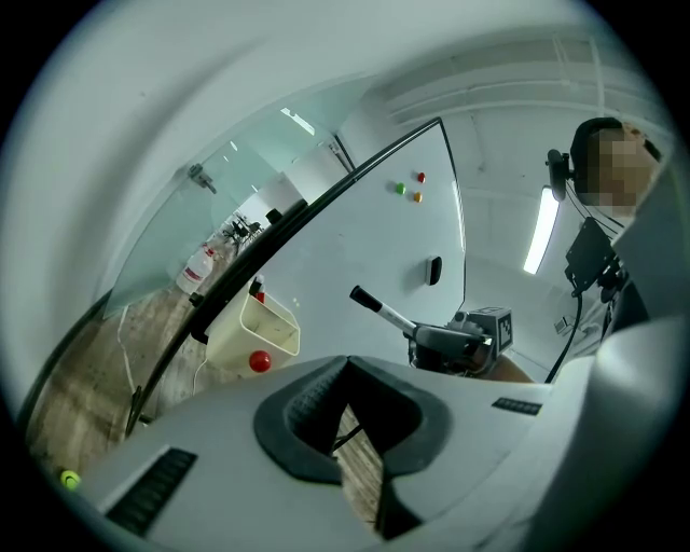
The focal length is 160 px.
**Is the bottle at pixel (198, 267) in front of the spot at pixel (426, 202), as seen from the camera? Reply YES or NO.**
NO.

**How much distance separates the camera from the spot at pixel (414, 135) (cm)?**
34.2 cm.

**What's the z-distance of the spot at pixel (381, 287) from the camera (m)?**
0.456 m.

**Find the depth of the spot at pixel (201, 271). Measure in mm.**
1298 mm.

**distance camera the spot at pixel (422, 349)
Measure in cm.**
21.5 cm.

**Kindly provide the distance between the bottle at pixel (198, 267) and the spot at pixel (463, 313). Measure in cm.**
192.1 cm.

